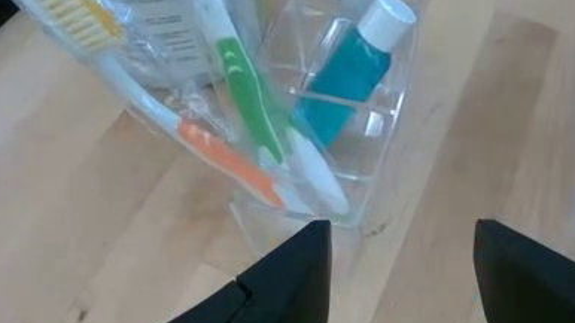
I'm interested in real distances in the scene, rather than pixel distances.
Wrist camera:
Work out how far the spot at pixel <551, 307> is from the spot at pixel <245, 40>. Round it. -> 6 inches
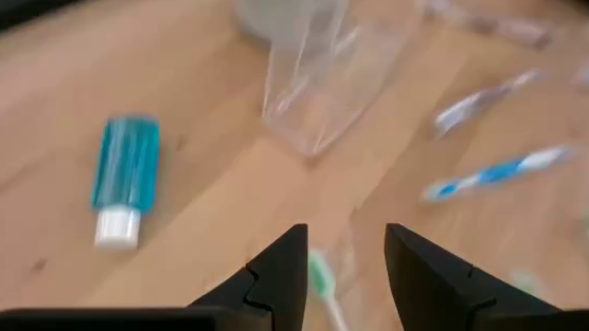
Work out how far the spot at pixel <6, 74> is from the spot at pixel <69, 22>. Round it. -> 3 inches
